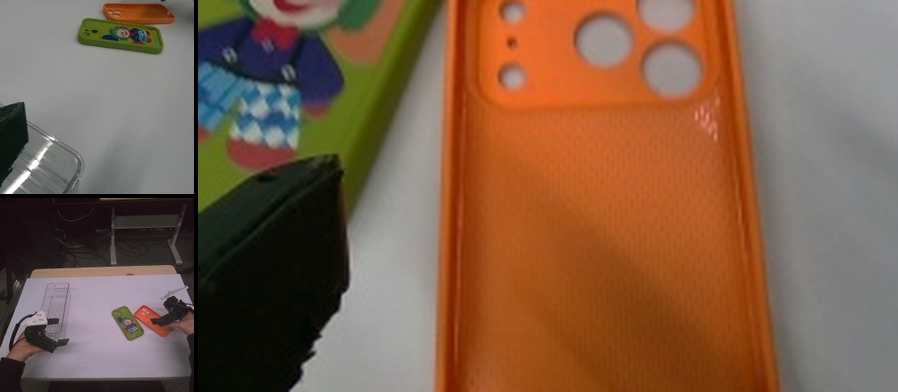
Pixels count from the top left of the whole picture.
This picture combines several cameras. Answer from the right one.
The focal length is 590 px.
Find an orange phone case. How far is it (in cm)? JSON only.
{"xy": [607, 209], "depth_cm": 14.6}
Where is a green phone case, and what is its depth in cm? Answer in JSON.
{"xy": [272, 9], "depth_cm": 16.1}
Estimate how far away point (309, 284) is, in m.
0.07
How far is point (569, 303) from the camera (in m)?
0.14
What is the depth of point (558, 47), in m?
0.16
